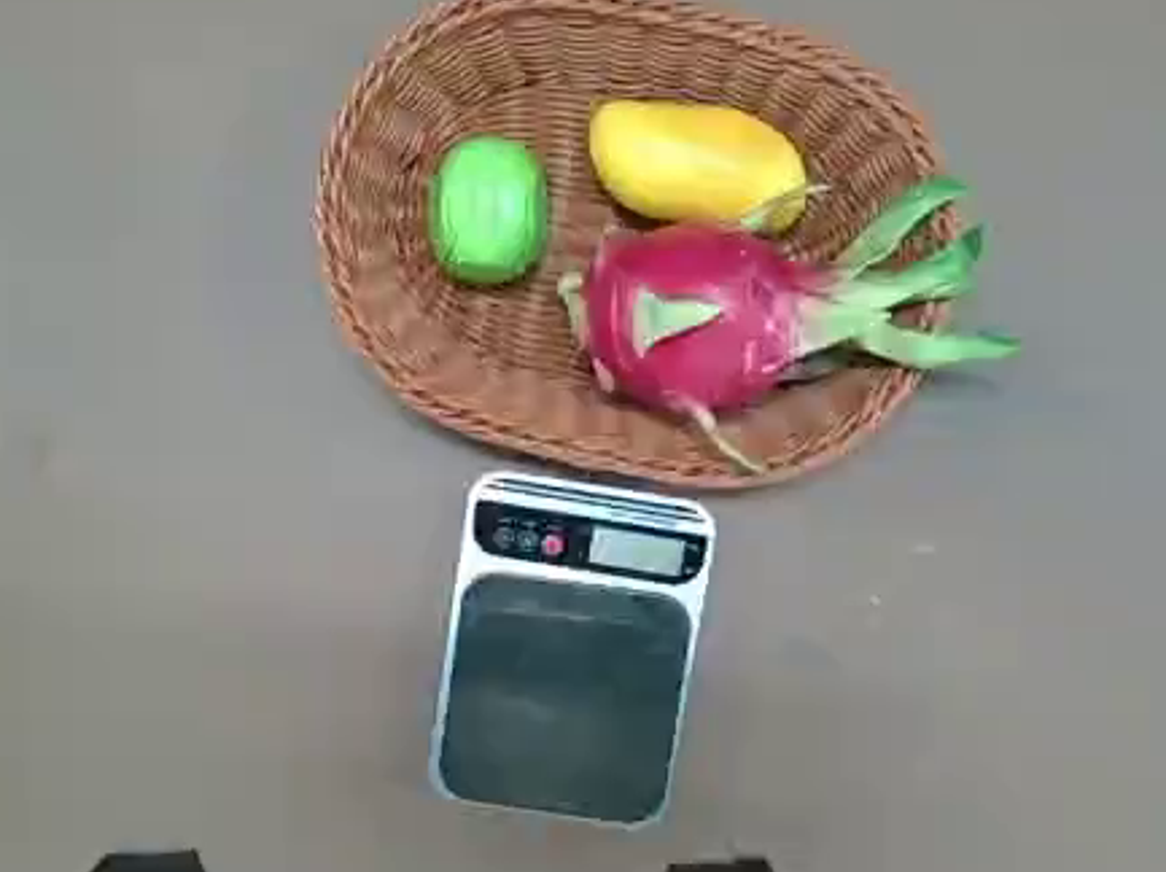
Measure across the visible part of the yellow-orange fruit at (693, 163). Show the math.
Physical size: about 11.4 cm
Edge pixels: (592, 153), (806, 175)
Size in the image = sqrt((806 - 592)^2 + (175 - 153)^2) = 215 px
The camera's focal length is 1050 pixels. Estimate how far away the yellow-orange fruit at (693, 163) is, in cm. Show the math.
Distance = focal length * physical size / size in the image = 1050 * 11.4 / 215 = 55.7 cm
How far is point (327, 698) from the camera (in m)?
0.66
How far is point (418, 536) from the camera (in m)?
0.64
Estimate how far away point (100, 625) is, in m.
0.66
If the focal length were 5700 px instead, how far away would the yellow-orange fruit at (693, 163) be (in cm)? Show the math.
Distance = focal length * physical size / size in the image = 5700 * 11.4 / 215 = 302.2 cm
